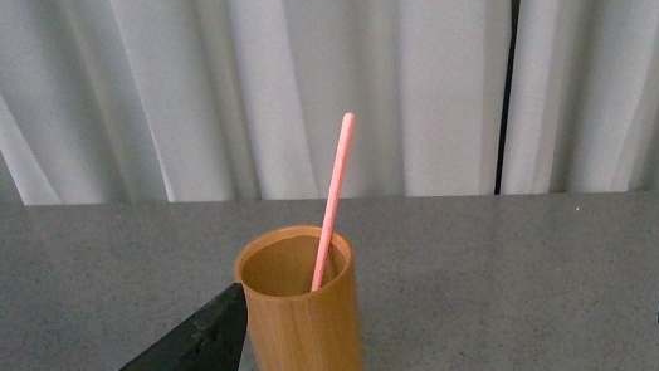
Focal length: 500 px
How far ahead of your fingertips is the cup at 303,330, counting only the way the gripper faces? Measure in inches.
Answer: approximately 6.1 in
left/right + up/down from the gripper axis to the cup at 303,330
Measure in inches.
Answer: left by 2.9 in, down by 6.8 in
